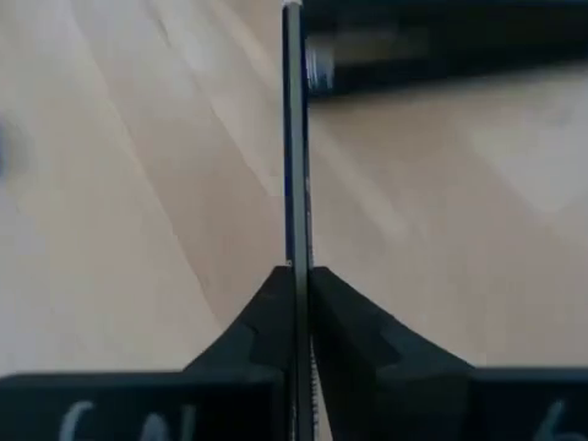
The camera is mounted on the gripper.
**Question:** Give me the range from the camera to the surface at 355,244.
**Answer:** 0.172 meters.

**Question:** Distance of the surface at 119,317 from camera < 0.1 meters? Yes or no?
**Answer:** No.

